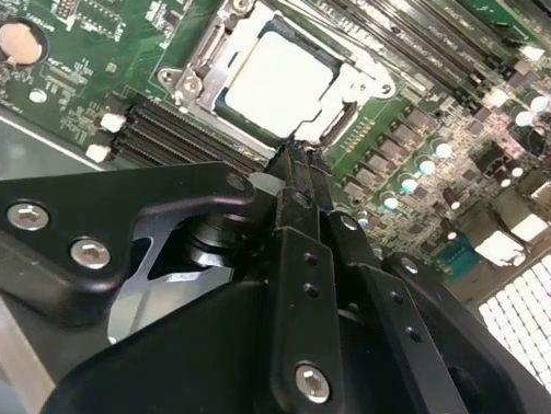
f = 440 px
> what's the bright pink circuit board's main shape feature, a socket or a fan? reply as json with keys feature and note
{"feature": "socket", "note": "the circuit board is green, not bright pink"}
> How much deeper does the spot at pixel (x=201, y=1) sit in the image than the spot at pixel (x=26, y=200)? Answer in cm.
Roughly 12.2cm.
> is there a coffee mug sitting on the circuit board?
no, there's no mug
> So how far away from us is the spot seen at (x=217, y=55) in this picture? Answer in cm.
Roughly 20.1cm.
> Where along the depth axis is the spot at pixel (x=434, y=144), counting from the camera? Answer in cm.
Roughly 23.1cm.
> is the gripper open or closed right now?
the gripper looks closed, with its fingertips together.
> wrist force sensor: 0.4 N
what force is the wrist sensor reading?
the wrist force sensor reads 0.4 N.
